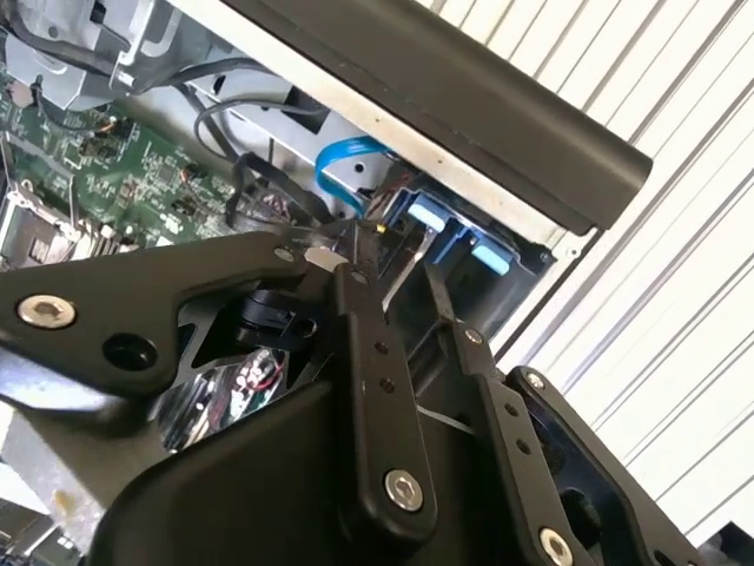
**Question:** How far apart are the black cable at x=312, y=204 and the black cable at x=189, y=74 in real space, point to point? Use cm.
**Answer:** Best guess: 12.4 centimeters.

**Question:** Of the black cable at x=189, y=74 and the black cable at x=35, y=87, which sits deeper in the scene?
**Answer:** Looks like the black cable at x=35, y=87.

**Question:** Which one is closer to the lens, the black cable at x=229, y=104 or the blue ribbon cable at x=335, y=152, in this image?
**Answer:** That would be the blue ribbon cable.

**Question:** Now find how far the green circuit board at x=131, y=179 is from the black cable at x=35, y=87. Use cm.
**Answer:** Looks like 9.6 centimeters.

